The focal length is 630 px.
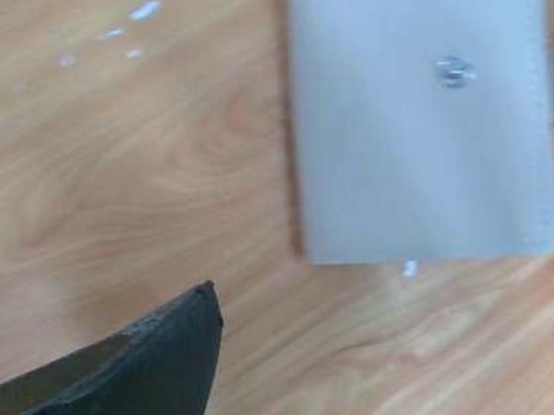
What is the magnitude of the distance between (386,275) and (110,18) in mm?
115

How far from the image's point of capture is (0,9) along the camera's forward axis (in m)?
0.192

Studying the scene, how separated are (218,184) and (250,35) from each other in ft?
0.156

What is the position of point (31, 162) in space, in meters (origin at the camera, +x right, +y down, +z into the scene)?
(-0.067, -0.012, 0.193)

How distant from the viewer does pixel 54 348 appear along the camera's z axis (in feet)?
0.633

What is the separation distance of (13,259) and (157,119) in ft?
0.183

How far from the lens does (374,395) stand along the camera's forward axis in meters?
0.208

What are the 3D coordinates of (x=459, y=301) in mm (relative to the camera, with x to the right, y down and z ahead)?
(64, 33, 213)

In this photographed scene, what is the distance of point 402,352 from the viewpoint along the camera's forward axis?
20.9 cm

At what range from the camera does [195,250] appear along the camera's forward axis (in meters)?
0.200

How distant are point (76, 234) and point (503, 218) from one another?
0.122m

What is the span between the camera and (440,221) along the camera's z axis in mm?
173

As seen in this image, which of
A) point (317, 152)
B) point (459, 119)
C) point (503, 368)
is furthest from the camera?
point (503, 368)

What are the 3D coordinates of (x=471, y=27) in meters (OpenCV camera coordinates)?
(0.053, -0.050, 0.169)

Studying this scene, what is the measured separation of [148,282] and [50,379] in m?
0.101

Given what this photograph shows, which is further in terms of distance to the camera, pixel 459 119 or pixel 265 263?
pixel 265 263

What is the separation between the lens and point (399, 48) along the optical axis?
0.579 feet

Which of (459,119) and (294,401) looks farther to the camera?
(294,401)

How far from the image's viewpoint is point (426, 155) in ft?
0.571

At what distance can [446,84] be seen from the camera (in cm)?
17.1

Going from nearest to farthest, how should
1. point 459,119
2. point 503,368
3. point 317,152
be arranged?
point 459,119, point 317,152, point 503,368

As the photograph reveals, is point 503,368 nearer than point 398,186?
No
